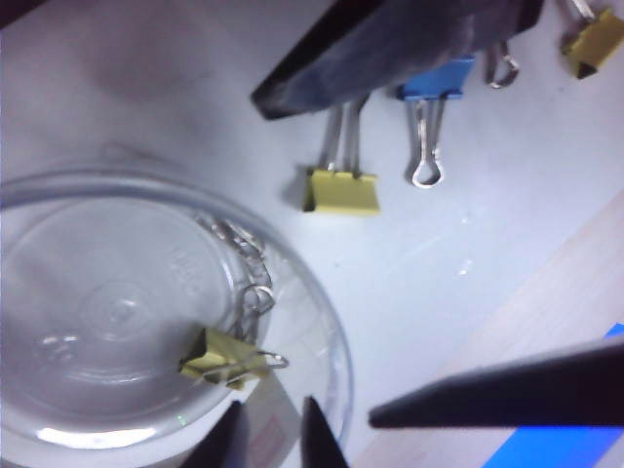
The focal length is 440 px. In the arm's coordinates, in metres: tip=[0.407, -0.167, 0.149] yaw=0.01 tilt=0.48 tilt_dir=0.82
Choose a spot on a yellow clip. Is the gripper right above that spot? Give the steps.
Yellow clip: pixel (219, 358)
Spot straight below the gripper: (231, 314)
Offset right in the image: about -0.005 m
Offset up in the image: about -0.010 m
Image right, in the arm's axes = (cos(yaw), sin(yaw)) = (cos(0.01), sin(0.01)) = (1.000, 0.010)
Image up, in the arm's axes = (-sin(yaw), cos(yaw)) = (-0.010, 1.000)
Move = offset right * image right + offset up * image up = -0.005 * (1.000, 0.010) + (-0.010) * (-0.010, 1.000) = (-0.005, -0.010) m
Goal = tip + move = (0.407, -0.167) + (-0.005, -0.010) = (0.402, -0.177) m
Length of the move = sqrt((-0.005)^2 + (-0.010)^2) = 0.011 m
Lined up (within 0.02 m)? 0.011 < 0.02, so yes
